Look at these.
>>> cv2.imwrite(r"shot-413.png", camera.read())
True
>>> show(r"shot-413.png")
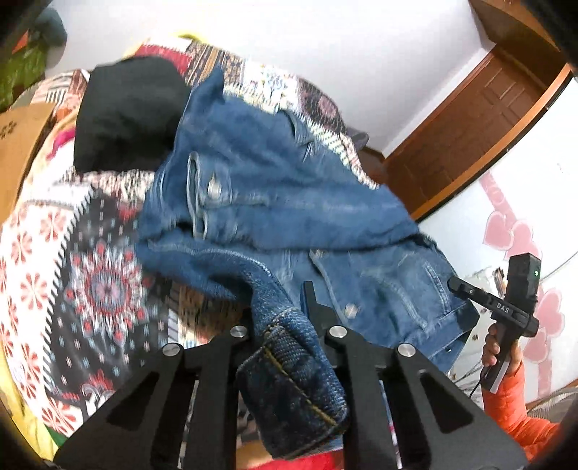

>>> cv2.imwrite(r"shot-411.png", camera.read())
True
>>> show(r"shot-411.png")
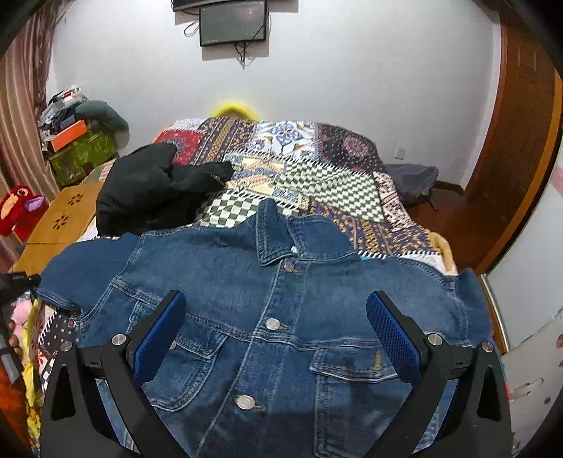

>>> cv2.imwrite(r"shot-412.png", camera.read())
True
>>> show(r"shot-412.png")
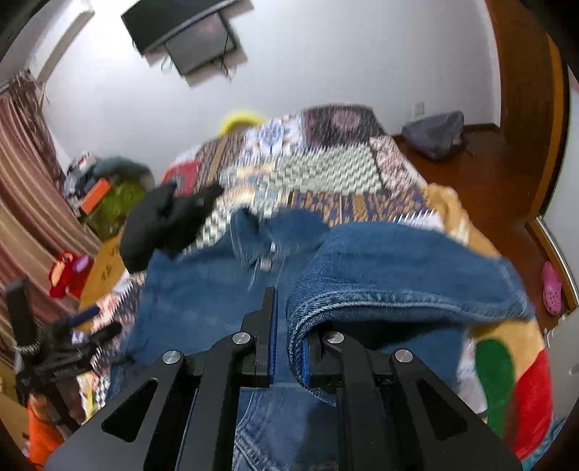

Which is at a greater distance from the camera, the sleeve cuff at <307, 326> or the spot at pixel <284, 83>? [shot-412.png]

Of the sleeve cuff at <307, 326> and the spot at pixel <284, 83>, the camera is farther from the spot at pixel <284, 83>.

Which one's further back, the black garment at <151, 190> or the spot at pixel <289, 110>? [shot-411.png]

Comparing how far the black garment at <151, 190> and the spot at pixel <289, 110> are from the camera, the farther is the spot at pixel <289, 110>.

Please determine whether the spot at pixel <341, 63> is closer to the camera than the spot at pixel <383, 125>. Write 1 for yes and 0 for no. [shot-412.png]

1

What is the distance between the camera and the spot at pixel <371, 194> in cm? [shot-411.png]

From where the picture was taken, the spot at pixel <371, 194> is about 52.7 centimeters away.

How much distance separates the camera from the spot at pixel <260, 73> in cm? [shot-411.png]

The distance from the camera to the spot at pixel <260, 73> is 107.3 centimeters.

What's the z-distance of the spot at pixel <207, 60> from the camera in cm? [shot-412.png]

The depth of the spot at pixel <207, 60> is 92.8 centimeters.

